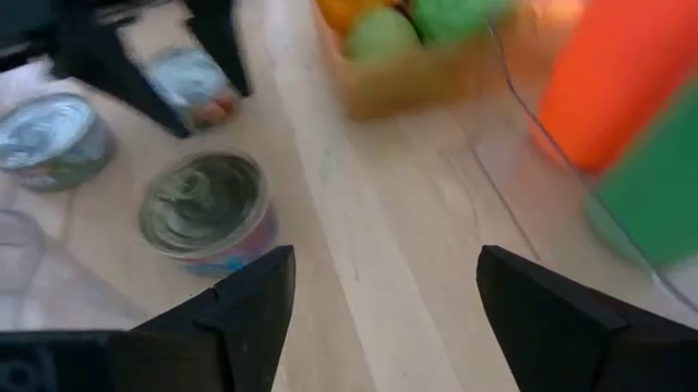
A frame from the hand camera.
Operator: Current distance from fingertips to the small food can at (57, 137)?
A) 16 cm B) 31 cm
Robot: B) 31 cm
